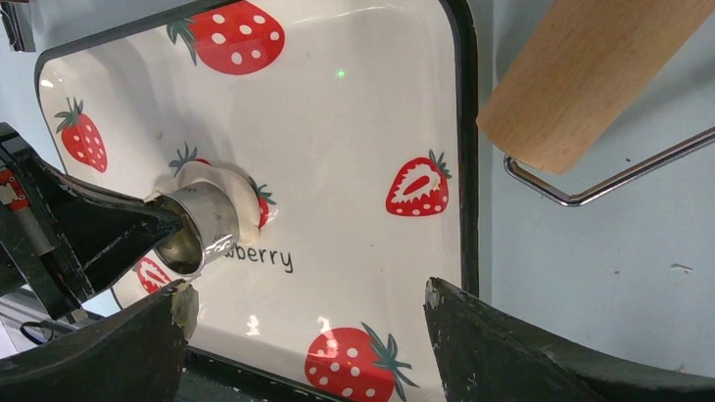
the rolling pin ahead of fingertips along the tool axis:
4.2 centimeters
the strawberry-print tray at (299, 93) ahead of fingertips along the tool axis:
12.5 centimeters
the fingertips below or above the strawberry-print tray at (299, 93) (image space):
below
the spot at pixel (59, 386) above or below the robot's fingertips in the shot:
below
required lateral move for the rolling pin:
right
